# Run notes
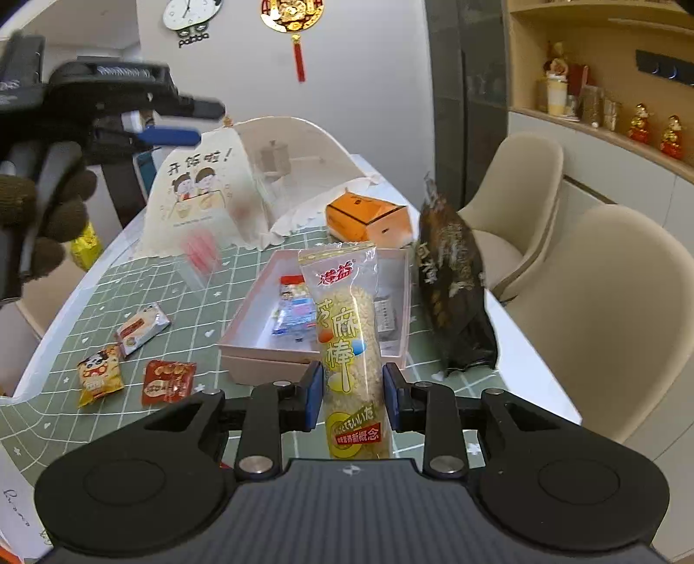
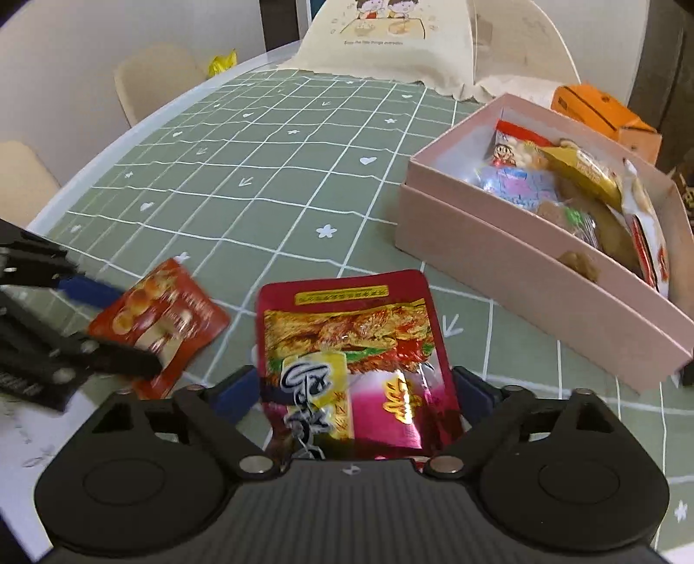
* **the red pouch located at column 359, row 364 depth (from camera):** 5.1 inches
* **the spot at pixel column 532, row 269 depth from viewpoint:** 5.8 inches
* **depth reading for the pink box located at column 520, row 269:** 6.0 inches
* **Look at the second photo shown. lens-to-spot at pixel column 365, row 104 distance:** 14.4 inches
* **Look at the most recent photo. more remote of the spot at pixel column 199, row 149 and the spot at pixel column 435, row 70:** The spot at pixel column 435, row 70
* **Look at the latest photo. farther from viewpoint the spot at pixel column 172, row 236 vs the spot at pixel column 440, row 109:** The spot at pixel column 440, row 109
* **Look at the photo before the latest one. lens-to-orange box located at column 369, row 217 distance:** 20.2 inches
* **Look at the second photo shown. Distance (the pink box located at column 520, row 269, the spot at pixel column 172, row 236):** 9.7 inches
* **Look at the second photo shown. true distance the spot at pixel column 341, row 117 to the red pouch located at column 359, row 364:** 12.4 inches
